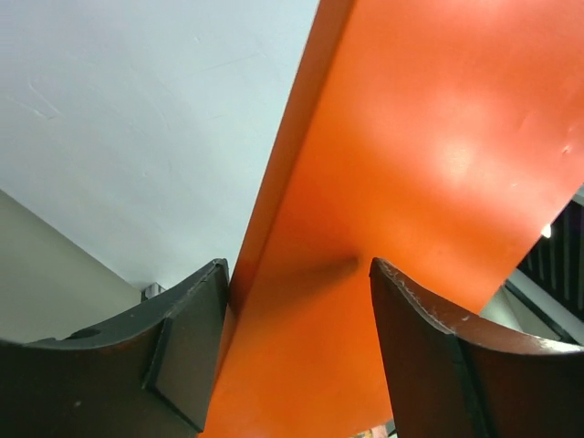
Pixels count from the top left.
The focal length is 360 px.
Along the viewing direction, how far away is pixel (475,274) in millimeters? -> 210 mm.
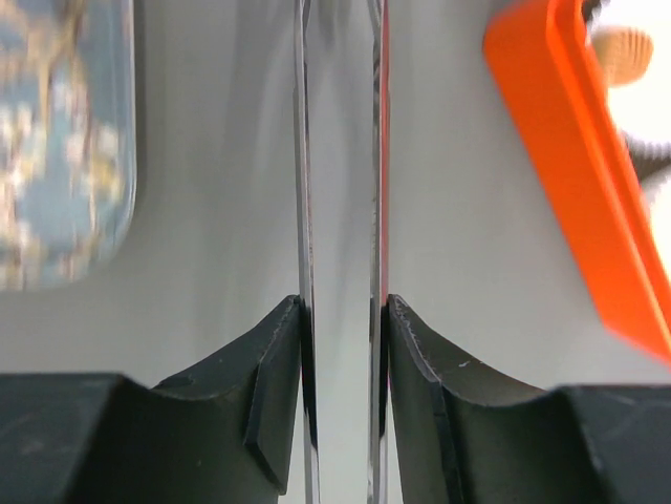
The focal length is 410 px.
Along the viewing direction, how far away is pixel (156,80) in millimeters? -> 176 mm.
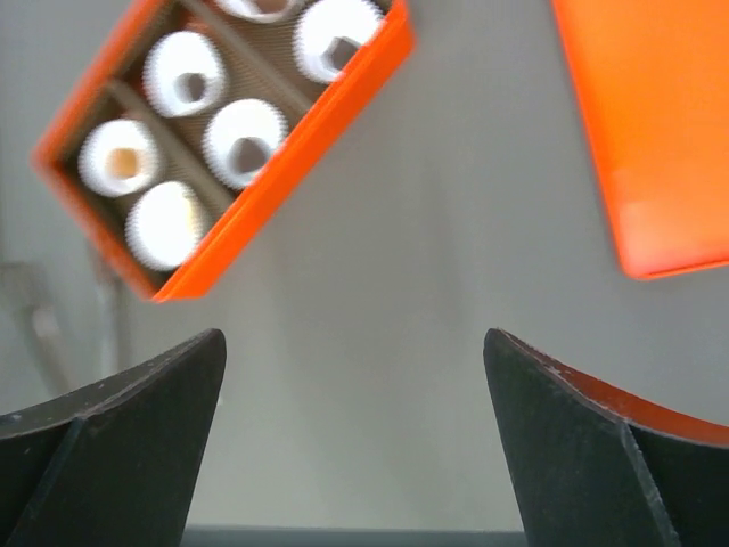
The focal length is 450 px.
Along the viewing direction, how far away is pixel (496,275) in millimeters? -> 358 mm.
